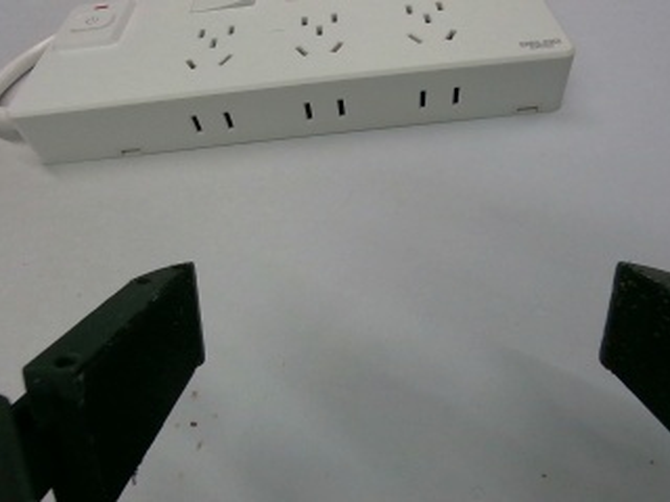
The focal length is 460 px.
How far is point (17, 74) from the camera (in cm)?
22.5
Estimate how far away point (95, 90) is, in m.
0.173
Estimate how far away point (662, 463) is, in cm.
10.4
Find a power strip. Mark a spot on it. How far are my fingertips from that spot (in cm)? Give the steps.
Where the fingertips would meet: at (395, 277), depth ≈ 11.2 cm
Power strip: at (166, 76), depth ≈ 17.4 cm
Ahead = object depth − fingertip depth = 17.4 − 11.2 = 6.2 cm
Right of the fingertips ≈ -8.3 cm
Down from the fingertips ≈ -7.4 cm
Total distance = √(ahead² + right² + down²) = √(6.2² + (-8.3)² + (-7.4)²) = 12.7 cm
